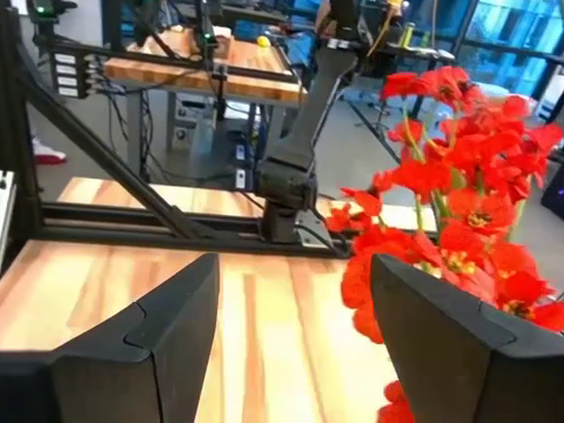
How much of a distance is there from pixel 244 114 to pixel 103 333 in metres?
3.024

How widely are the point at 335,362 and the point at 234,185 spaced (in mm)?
1642

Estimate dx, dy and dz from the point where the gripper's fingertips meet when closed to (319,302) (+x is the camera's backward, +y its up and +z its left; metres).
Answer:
(-0.413, -0.107, -0.043)

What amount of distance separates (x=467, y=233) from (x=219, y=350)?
35.0 centimetres

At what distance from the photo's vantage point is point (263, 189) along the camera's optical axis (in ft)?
1.781

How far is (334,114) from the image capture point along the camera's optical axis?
4.100m

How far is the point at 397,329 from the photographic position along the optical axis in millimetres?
90

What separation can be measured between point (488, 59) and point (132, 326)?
544.8cm

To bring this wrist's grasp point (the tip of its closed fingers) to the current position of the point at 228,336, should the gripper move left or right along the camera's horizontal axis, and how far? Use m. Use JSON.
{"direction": "left", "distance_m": 0.070}

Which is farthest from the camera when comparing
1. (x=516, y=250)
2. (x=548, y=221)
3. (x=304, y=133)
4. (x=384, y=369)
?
(x=548, y=221)

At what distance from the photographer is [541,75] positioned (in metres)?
4.450

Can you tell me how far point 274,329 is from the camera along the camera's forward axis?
0.469m

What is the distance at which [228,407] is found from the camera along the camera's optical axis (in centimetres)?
37.4

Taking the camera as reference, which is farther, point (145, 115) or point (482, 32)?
point (482, 32)

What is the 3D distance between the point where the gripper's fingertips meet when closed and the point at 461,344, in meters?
0.049

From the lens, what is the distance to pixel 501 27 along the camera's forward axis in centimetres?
435.8

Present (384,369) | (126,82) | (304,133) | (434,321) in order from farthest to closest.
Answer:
(126,82) → (304,133) → (384,369) → (434,321)

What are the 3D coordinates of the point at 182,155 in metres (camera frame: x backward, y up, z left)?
(-2.350, 0.348, 0.621)

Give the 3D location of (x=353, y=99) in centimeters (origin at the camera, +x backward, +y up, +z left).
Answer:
(-432.1, 127.1, -79.9)

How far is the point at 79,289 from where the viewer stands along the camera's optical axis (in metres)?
0.463

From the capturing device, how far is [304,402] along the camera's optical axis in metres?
0.395

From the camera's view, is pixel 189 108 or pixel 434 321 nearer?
pixel 434 321

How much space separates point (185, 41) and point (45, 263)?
4.842 ft

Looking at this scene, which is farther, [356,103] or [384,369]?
[356,103]

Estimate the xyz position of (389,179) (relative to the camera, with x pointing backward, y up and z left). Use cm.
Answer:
(-20.5, 1.7, -5.7)

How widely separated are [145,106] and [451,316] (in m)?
1.589

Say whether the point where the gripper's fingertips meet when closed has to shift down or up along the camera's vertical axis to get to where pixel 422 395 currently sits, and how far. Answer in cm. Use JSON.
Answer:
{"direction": "down", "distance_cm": 2.1}
